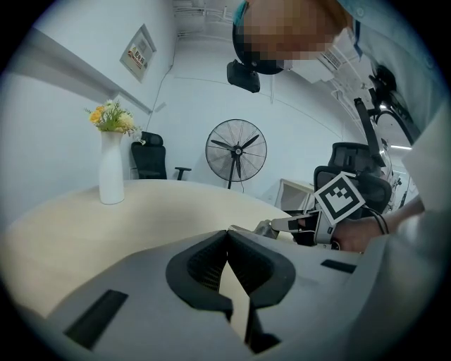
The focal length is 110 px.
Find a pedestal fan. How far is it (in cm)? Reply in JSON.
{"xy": [235, 147], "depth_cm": 132.2}
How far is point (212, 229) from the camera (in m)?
0.282
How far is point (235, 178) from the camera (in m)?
1.468
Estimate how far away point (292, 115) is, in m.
1.675
